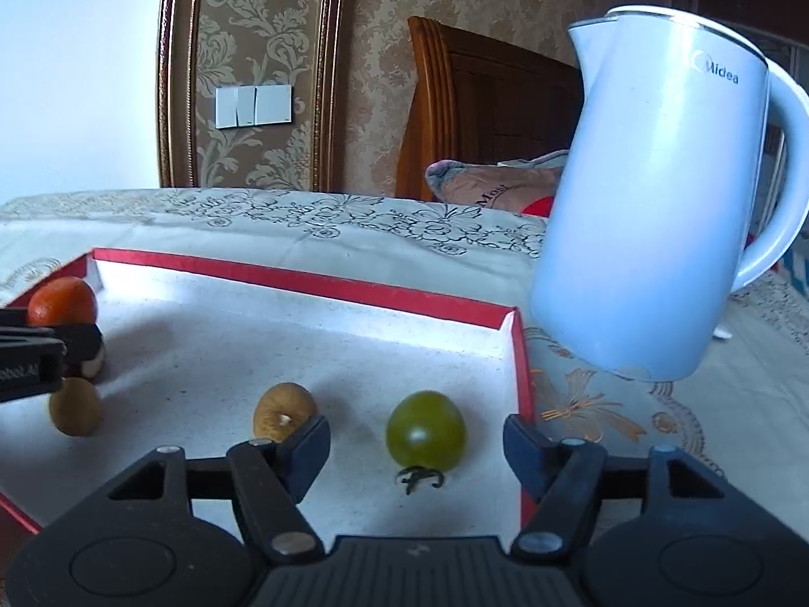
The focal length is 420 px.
Prompt: Suppose I flip the picture like a mirror. Where does the white electric kettle near (644,256) land relative to the green tomato near (424,429): right or left?
Response: Left

Prompt: Which direction word would guide someone correctly about where the white electric kettle near (644,256) is relative to the green tomato near (424,429), right or left?
Response: Right

Prompt: Taking image rows numbered from the bottom, is the row of the white electric kettle near (644,256) minus the row of the green tomato near (424,429) negative or positive?
Response: Positive

